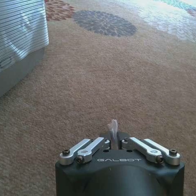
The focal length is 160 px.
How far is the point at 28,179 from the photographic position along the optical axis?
209 millimetres

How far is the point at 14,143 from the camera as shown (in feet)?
0.79

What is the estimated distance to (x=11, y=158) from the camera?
0.738 ft

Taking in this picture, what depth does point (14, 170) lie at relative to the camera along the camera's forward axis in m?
0.21

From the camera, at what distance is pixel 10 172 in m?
0.21

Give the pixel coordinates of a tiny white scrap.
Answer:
(111,126)

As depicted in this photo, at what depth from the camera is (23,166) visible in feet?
0.72

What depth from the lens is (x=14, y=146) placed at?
0.777 feet
